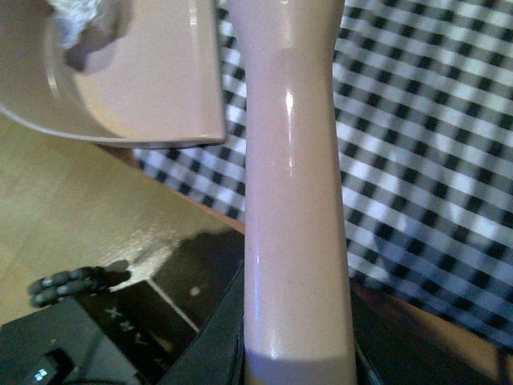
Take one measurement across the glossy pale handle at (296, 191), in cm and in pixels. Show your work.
True size ≈ 2.3 cm
Opposite edges: (246, 193), (340, 190)
Size in pixels = √((340 - 246)² + (193 - 190)²) = 94 px
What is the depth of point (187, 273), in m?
0.726
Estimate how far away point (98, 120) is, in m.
0.269
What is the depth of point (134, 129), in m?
0.262
